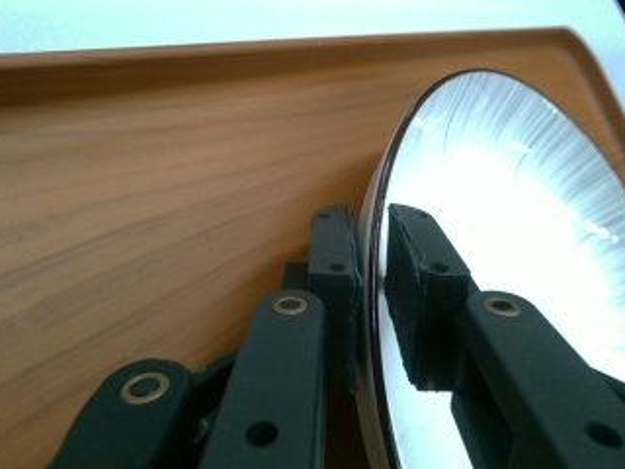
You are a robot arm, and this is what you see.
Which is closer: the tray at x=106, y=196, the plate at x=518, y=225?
Going with the tray.

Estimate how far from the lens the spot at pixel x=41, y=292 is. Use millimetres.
It's roughly 82 mm from the lens.

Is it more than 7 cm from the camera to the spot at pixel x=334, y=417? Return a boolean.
True

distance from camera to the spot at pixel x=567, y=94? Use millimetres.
That's 261 mm.

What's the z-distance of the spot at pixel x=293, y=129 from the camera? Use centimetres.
Depth: 12.8 cm.

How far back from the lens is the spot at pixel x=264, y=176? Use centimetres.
Roughly 11.7 cm.

